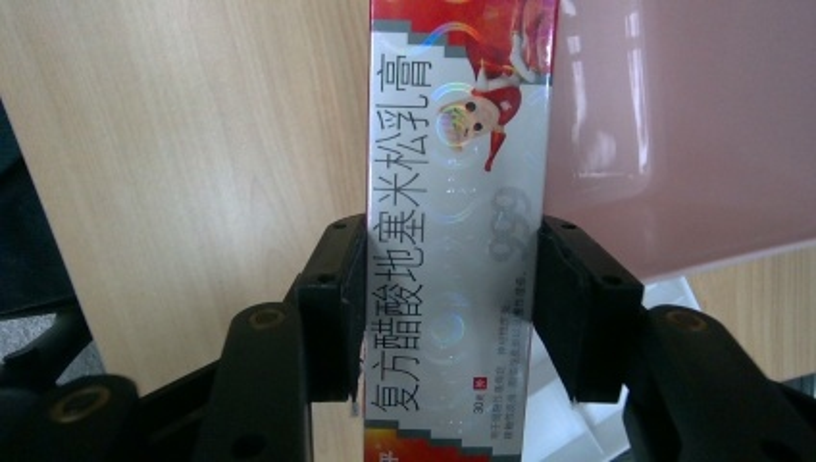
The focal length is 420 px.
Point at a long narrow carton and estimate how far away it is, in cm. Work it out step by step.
Pixel: (460, 52)
Endpoints: (367, 229), (533, 232)
Size in the image = √((533 − 367)² + (232 − 229)²) = 166 px
Real size ≈ 3.7 cm
Distance = focal length × real size / size in the image = 420 × 3.7 / 166 = 9.4 cm
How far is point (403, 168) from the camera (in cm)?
9.2
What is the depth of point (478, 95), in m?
0.090
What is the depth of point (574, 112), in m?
0.271
